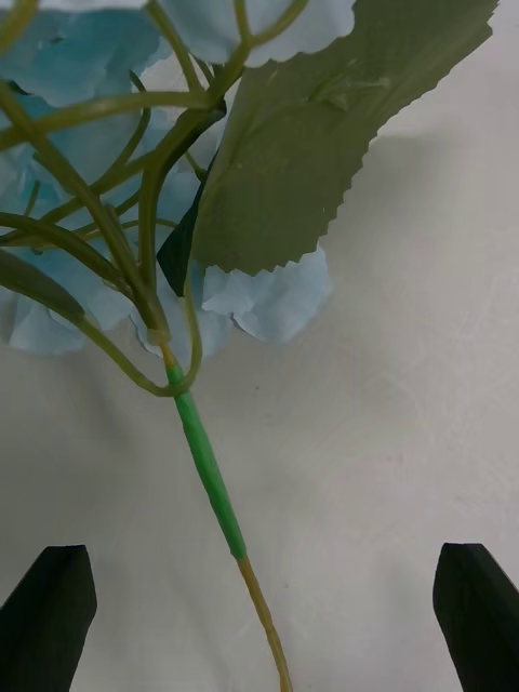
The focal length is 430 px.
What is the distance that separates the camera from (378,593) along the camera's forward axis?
0.142 metres

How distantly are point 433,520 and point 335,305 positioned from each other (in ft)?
0.260

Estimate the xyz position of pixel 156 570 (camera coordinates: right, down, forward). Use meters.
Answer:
(-0.032, 0.074, 0.140)

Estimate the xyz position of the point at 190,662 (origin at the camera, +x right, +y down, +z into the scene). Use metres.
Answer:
(-0.021, 0.105, 0.140)

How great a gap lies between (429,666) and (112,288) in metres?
0.164

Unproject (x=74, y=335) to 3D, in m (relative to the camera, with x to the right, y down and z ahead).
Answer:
(-0.059, -0.004, 0.138)

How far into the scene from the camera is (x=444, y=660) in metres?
0.142

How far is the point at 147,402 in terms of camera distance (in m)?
0.139

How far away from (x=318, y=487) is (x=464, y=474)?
0.162 ft

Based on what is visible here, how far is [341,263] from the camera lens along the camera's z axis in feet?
0.458

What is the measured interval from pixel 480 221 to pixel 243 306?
0.084m

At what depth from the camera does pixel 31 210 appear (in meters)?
0.131

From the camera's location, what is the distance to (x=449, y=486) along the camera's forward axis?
0.465 ft

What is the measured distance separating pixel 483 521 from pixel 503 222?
0.101 m

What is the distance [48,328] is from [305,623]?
0.426 ft

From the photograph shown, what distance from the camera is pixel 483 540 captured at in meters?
0.142

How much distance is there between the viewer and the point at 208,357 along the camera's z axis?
0.139 meters

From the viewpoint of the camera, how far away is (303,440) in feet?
0.461
